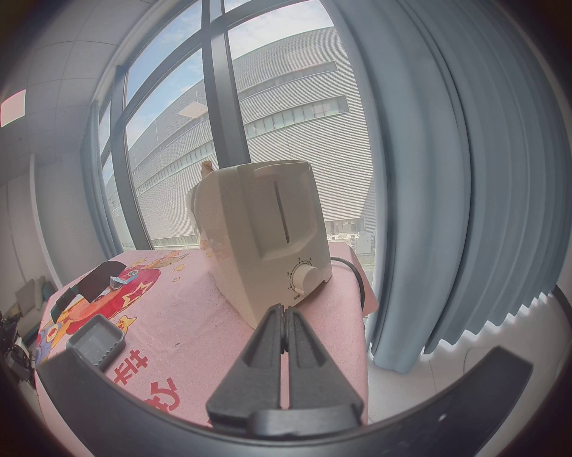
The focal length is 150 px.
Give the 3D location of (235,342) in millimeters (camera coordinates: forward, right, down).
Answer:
(133, -52, 116)

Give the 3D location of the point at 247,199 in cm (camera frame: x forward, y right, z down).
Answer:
(12.1, -3.1, -2.4)

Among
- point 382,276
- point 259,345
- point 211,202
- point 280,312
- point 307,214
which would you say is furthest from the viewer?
point 382,276

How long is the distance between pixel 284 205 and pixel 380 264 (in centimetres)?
42.1

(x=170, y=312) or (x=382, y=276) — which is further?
(x=382, y=276)

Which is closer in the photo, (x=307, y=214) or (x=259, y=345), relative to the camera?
(x=259, y=345)

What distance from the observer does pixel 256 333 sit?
0.066 meters

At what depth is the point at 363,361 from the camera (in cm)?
9.3

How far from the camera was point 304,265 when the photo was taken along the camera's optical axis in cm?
15.5

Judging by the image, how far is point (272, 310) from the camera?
85 millimetres

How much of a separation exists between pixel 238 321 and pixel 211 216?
124mm

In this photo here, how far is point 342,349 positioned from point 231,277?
119 mm

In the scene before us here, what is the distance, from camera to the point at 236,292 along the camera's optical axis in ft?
0.468

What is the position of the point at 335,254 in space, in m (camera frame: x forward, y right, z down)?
(0.270, 0.087, 0.046)

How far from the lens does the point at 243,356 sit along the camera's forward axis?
52 millimetres

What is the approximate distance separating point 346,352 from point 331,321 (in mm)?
37

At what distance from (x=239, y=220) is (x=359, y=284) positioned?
0.174 metres

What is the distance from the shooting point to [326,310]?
0.507ft

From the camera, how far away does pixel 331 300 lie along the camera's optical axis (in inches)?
6.57

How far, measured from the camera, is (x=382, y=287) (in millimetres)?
460

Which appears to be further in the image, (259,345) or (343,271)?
(343,271)

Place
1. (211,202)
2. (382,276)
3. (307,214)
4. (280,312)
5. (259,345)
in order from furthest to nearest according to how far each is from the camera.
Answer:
(382,276), (307,214), (211,202), (280,312), (259,345)

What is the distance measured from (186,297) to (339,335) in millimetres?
232
